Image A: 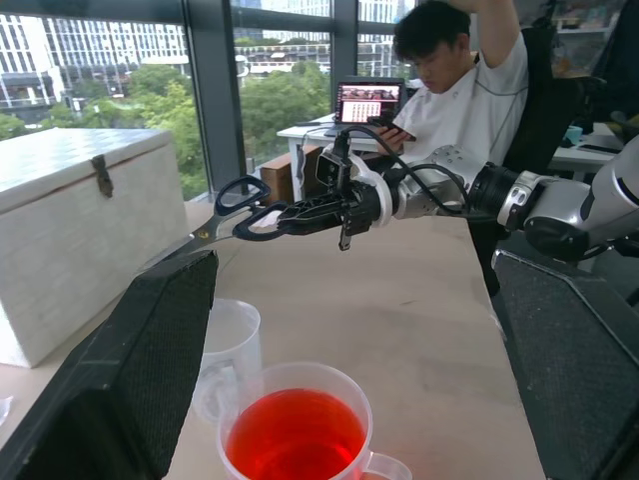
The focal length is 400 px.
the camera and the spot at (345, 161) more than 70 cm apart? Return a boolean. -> False
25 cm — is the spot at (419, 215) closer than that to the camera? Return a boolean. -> False
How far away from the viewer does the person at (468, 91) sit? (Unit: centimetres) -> 101.4 cm
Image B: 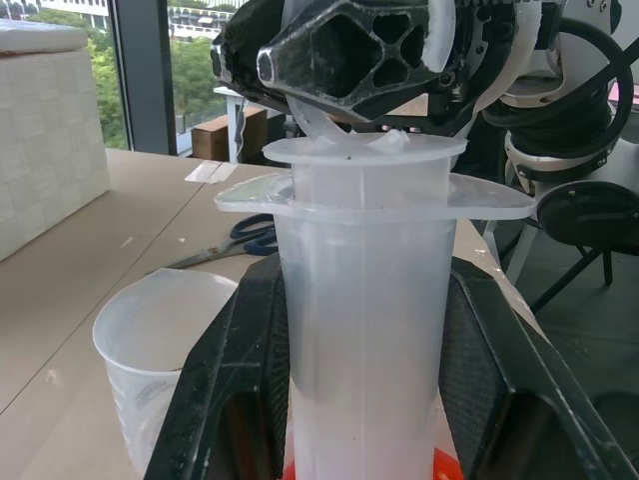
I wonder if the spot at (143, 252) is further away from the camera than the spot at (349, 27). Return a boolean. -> True
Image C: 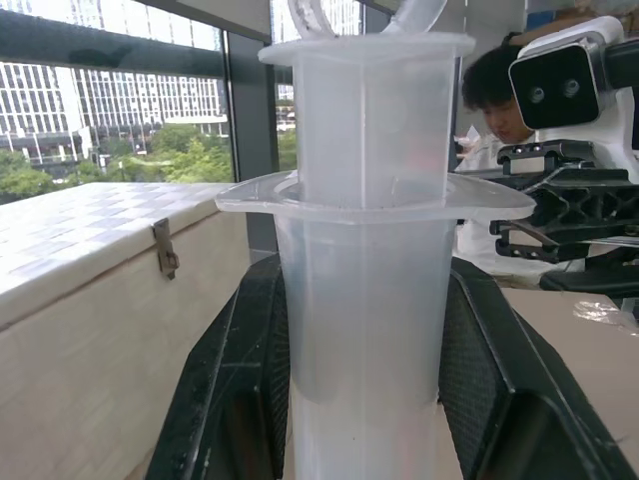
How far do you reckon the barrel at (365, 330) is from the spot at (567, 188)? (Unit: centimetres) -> 12.4 cm
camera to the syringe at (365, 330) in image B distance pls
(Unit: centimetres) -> 7.4 cm
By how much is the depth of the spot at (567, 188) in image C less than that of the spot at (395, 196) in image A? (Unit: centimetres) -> 27.1 cm
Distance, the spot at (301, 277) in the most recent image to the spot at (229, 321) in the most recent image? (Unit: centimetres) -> 1.6 cm
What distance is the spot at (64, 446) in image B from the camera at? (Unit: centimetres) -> 20.6 cm
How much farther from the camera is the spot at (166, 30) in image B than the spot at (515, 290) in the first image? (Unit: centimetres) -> 94.6 cm
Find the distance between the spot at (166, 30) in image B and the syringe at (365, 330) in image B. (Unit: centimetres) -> 119.4 cm
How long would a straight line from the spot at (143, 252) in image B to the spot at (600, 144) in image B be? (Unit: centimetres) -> 37.0 cm
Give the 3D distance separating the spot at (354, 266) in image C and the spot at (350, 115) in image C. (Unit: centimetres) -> 2.6 cm
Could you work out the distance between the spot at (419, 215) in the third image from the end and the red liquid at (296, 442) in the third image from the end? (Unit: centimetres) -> 27.2 cm
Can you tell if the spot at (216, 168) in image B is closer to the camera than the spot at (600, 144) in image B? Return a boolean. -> False
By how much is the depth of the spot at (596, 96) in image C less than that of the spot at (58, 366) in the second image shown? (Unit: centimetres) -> 8.1 cm
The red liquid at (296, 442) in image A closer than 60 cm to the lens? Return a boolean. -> True
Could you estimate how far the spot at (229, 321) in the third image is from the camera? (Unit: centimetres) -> 7.0 cm
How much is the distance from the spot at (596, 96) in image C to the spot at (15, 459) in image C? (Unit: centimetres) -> 33.5 cm
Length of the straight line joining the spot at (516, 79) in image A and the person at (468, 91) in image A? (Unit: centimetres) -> 11.3 cm
